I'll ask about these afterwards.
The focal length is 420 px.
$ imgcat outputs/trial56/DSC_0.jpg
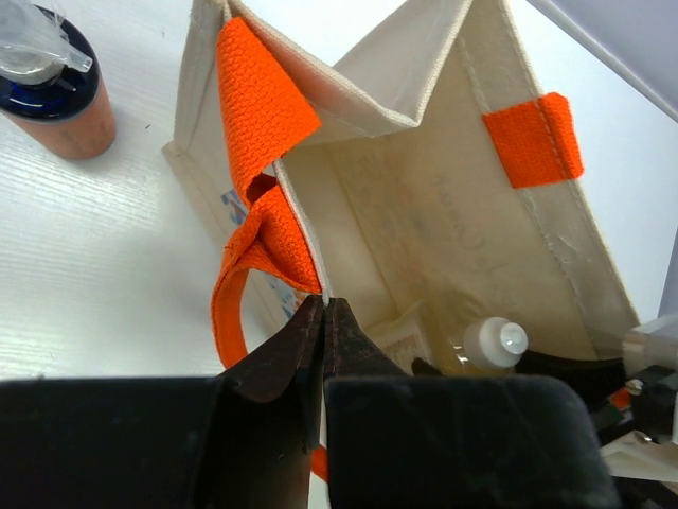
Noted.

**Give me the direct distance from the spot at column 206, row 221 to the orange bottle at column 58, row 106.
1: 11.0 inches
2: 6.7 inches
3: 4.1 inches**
2

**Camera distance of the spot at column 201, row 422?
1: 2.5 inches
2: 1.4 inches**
2

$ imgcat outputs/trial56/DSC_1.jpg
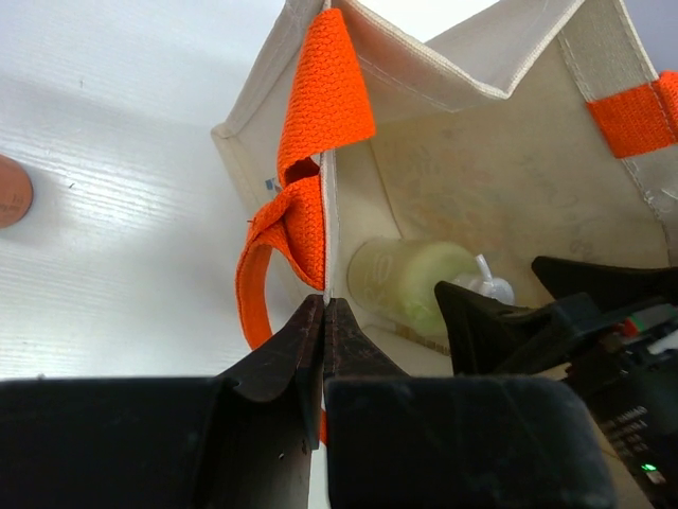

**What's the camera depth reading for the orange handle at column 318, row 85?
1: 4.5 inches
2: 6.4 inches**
1

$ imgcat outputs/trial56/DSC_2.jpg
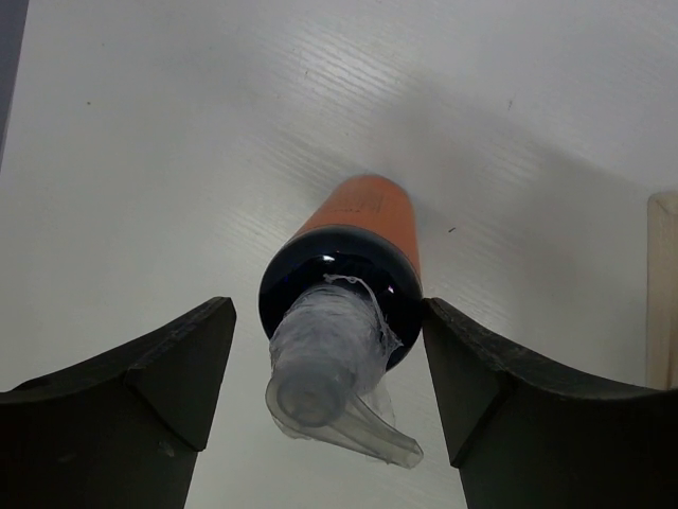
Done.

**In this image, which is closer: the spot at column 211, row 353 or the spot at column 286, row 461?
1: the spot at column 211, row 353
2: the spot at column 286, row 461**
1

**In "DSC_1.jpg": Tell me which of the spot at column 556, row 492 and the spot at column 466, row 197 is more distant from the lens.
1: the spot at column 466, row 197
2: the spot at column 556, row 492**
1

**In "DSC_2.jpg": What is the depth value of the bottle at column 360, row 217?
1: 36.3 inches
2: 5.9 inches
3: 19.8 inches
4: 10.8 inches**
2

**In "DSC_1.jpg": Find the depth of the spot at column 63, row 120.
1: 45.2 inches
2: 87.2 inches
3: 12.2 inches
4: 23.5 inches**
3

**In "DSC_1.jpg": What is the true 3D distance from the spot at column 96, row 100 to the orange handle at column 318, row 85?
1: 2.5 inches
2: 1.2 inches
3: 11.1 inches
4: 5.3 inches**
3

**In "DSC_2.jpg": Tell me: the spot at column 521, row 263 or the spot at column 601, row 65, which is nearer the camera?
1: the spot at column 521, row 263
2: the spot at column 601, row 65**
2

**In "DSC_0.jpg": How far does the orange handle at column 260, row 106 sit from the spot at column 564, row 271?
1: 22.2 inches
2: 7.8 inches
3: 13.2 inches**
2

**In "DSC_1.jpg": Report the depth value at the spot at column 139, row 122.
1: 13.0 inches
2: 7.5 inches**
1

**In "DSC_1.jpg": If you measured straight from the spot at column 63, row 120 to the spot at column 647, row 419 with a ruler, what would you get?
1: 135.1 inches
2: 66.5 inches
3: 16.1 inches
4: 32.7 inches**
3

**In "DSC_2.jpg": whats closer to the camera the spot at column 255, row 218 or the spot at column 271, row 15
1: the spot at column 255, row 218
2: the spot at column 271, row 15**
2

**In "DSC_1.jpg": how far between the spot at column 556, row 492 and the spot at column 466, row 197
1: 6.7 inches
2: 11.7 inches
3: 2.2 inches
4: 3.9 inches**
2

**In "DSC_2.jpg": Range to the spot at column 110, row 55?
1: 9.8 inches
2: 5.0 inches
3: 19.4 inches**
1

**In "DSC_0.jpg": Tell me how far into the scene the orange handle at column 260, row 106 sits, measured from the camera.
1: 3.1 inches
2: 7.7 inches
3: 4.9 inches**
3

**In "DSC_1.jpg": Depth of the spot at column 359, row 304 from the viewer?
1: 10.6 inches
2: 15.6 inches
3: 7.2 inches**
2

